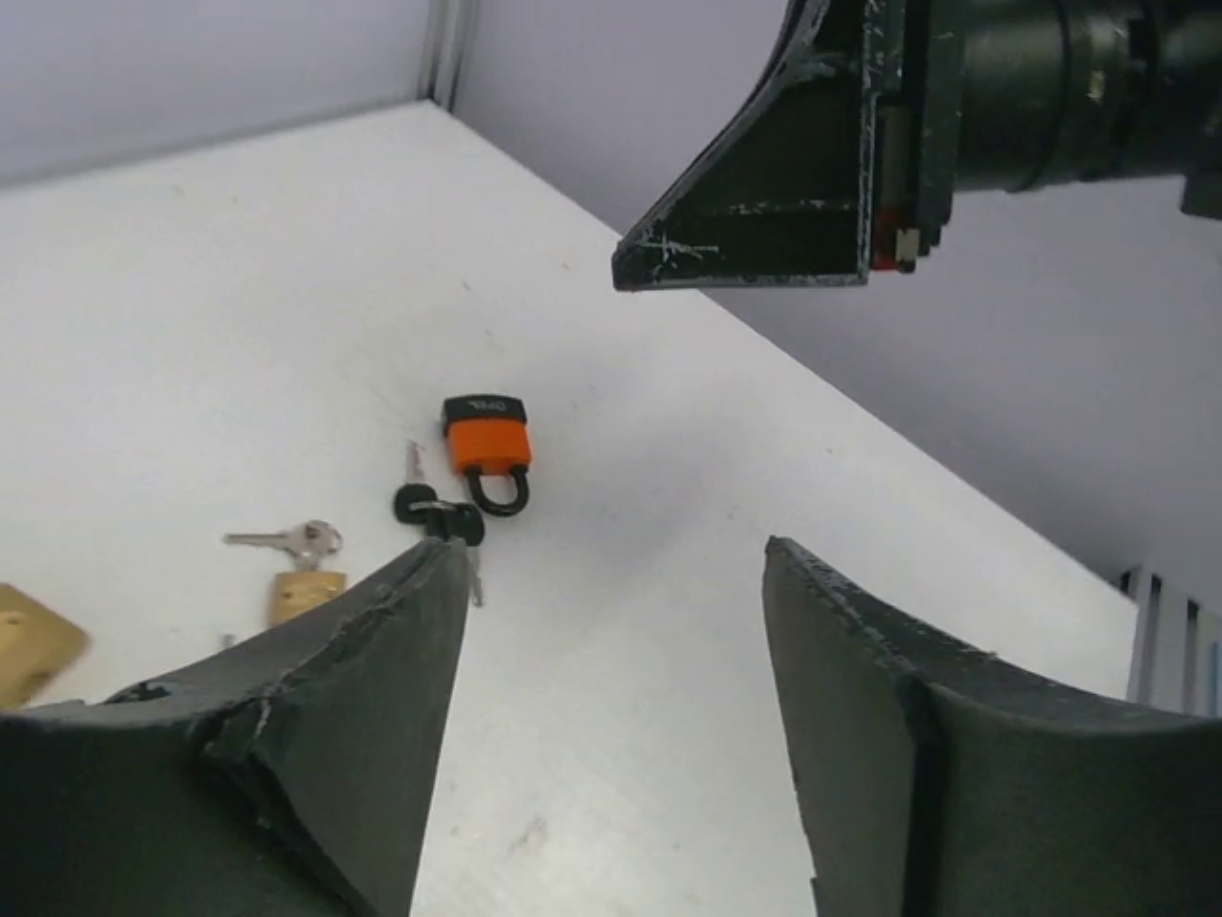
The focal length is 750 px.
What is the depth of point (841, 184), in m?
0.222
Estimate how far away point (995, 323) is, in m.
0.533
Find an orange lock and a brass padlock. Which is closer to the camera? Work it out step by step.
Orange lock: at (485, 425), depth ≈ 40.8 cm
Brass padlock: at (41, 640), depth ≈ 27.6 cm
Compare the depths: 27.6 < 40.8
Closer: brass padlock
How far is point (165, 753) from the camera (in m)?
0.049
